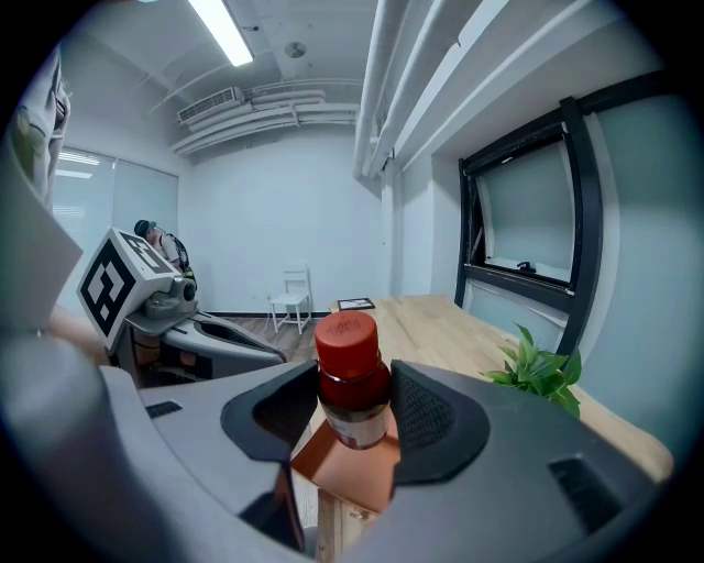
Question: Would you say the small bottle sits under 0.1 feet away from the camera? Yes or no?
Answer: no

